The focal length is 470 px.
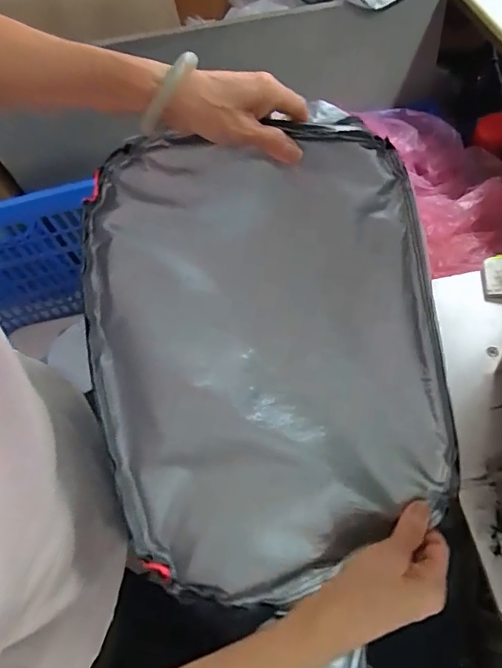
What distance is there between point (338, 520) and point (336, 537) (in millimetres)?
14

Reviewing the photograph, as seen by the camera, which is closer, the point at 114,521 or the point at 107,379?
the point at 107,379

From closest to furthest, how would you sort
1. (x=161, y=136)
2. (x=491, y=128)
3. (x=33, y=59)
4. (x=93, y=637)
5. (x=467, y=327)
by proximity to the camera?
(x=33, y=59), (x=161, y=136), (x=93, y=637), (x=467, y=327), (x=491, y=128)

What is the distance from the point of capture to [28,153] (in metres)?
1.21

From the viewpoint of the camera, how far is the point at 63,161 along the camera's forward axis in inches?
47.91

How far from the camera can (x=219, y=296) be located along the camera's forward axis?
0.40 metres

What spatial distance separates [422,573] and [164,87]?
409mm

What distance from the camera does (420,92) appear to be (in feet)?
4.29

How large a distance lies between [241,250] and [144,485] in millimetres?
200

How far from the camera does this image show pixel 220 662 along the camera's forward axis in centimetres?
35.5

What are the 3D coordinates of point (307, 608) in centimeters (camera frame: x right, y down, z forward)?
(4.5, 19.5, 37.6)

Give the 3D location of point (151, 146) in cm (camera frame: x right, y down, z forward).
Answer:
(-8.1, -15.8, 38.1)

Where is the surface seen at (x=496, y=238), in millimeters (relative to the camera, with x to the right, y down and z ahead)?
(521, -204, 919)

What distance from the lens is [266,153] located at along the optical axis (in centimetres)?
37.4

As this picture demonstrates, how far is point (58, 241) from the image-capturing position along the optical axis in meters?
1.31

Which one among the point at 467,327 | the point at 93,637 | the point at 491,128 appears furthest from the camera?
the point at 491,128

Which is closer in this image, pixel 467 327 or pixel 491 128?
pixel 467 327

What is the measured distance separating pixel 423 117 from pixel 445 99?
0.23 meters

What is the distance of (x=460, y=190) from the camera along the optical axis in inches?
40.55

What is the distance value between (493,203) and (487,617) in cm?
75.0

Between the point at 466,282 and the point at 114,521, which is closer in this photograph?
the point at 114,521

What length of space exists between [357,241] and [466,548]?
70.3 cm

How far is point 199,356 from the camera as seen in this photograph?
1.300 feet
